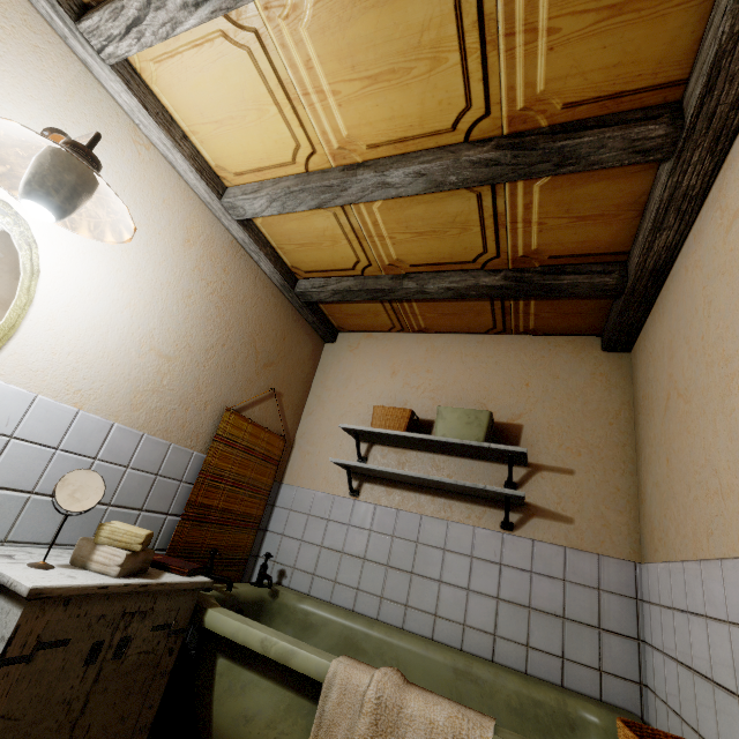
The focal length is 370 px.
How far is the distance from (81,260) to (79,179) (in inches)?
18.4

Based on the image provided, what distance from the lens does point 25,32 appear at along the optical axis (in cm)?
142

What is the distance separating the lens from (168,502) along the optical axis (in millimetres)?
2102

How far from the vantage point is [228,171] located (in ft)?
6.93

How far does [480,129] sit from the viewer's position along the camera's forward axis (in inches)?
62.5

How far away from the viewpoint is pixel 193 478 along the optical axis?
2.25 meters

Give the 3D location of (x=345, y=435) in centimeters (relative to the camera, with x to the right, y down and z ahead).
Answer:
(-19, 55, 304)

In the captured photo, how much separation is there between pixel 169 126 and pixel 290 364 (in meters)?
1.73

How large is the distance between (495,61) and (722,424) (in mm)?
1519

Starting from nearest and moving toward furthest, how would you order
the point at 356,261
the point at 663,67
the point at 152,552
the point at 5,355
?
the point at 663,67
the point at 5,355
the point at 152,552
the point at 356,261

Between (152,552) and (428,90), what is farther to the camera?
(152,552)

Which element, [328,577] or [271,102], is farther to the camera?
[328,577]

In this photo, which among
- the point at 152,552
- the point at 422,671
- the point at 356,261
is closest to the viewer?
the point at 152,552

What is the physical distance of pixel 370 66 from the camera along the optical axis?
1.47 meters

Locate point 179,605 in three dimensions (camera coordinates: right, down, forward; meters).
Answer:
(-0.84, 1.05, 1.64)

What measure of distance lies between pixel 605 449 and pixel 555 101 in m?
1.97

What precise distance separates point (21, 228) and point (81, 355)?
54 centimetres

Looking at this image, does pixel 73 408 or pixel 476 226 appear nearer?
pixel 73 408

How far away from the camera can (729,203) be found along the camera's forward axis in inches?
51.8

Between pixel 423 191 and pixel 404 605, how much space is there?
2.43 metres

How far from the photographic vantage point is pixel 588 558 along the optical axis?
2135mm

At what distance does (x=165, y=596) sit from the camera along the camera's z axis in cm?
158

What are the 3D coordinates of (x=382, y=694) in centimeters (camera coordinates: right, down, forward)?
(5, 115, 131)
